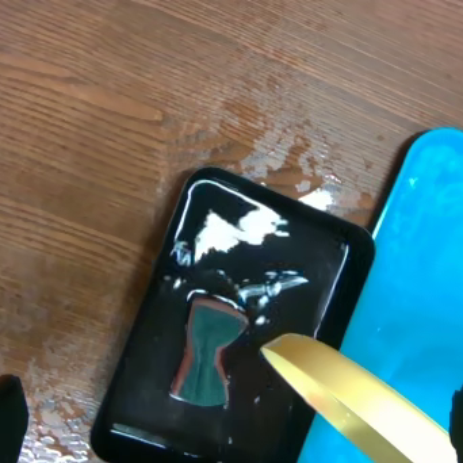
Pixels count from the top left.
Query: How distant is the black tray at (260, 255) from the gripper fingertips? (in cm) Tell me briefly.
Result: Roughly 33.0 cm.
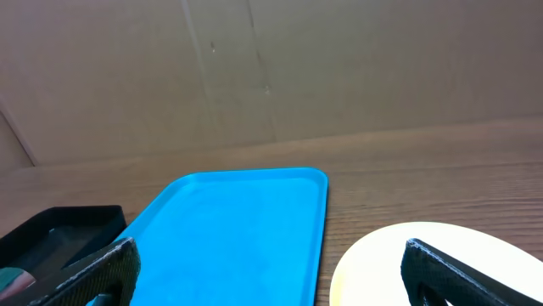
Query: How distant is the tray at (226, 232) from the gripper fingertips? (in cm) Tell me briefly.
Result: Roughly 30.9 cm.
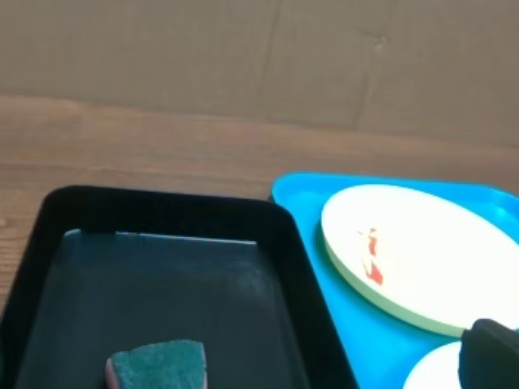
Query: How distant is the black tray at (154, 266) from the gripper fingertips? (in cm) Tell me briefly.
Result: Roughly 26.6 cm.
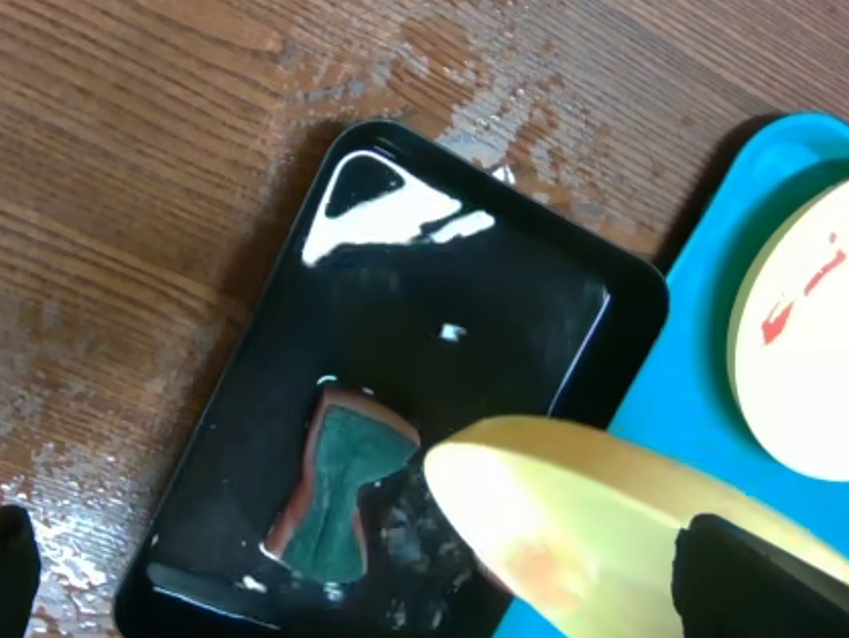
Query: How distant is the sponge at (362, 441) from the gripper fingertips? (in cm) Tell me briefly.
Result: Roughly 22.6 cm.
